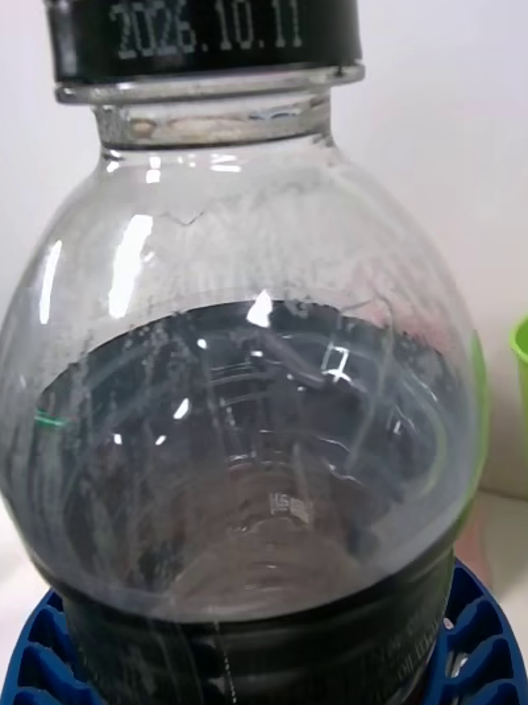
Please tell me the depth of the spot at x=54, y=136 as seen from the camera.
The camera is 80.2 centimetres from the spot at x=54, y=136.

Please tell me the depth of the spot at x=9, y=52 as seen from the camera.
The camera is 78.2 centimetres from the spot at x=9, y=52.

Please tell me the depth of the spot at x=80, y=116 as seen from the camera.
The camera is 73.7 centimetres from the spot at x=80, y=116.

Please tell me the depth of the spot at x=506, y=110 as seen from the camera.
The camera is 39.3 centimetres from the spot at x=506, y=110.

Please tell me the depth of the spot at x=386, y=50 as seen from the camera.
The camera is 43.2 centimetres from the spot at x=386, y=50.

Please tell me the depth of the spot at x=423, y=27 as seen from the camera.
The camera is 40.7 centimetres from the spot at x=423, y=27.

